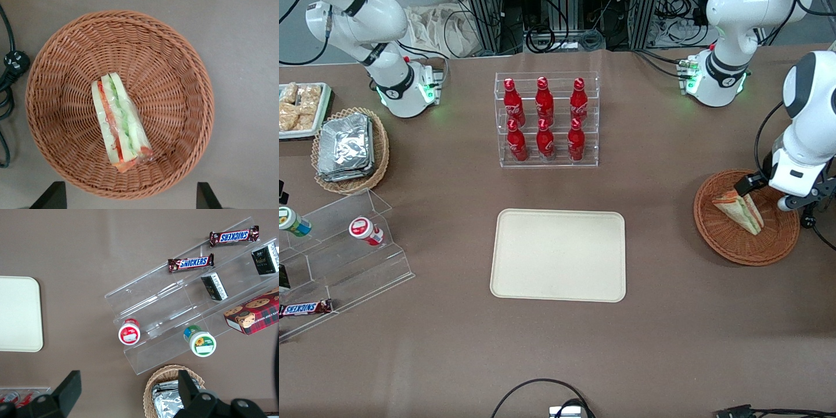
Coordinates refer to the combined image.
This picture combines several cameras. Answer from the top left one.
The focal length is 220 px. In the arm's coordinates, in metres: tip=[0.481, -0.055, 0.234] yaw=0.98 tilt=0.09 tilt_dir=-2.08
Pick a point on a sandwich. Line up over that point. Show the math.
Sandwich: pixel (118, 123)
Spot straight below the gripper: (153, 123)
Gap right in the picture ≈ -0.042 m
Gap up in the picture ≈ 0.016 m
Picture right, in the arm's axes = (cos(yaw), sin(yaw)) = (cos(0.98), sin(0.98)) = (0.557, 0.830)
Picture up, in the arm's axes = (-sin(yaw), cos(yaw)) = (-0.830, 0.557)
Move = gap right × picture right + gap up × picture up = -0.042 × (0.557, 0.830) + 0.016 × (-0.830, 0.557) = (-0.037, -0.026) m
Goal = tip + move = (0.481, -0.055) + (-0.037, -0.026) = (0.444, -0.081) m
Distance to move = √((-0.037)² + (-0.026)²) = 0.045 m
Lined up before moving (within 0.02 m)? 0.045 ≥ 0.02, so no
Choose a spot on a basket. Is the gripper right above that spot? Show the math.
Basket: pixel (176, 59)
Spot straight below the gripper: (153, 123)
Gap right in the picture ≈ 0.037 m
Gap up in the picture ≈ 0.102 m
Picture right, in the arm's axes = (cos(yaw), sin(yaw)) = (cos(0.98), sin(0.98)) = (0.557, 0.830)
Picture up, in the arm's axes = (-sin(yaw), cos(yaw)) = (-0.830, 0.557)
Move = gap right × picture right + gap up × picture up = 0.037 × (0.557, 0.830) + 0.102 × (-0.830, 0.557) = (-0.064, 0.088) m
Goal = tip + move = (0.481, -0.055) + (-0.064, 0.088) = (0.417, 0.033) m
Distance to move = √((-0.064)² + 0.088²) = 0.109 m
Lined up (within 0.02 m)? 0.109 ≥ 0.02, so no
